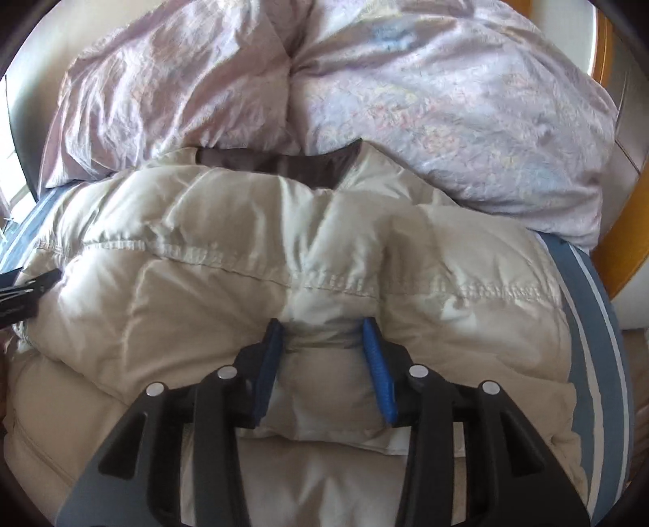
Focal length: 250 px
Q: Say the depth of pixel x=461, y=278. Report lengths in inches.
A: 5.5
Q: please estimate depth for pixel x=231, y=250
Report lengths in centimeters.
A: 12.8
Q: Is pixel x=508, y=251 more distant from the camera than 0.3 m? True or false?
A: false
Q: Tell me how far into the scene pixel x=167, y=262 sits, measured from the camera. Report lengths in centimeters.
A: 11.7
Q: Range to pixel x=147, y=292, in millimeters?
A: 102
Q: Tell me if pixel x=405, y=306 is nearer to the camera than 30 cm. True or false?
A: true
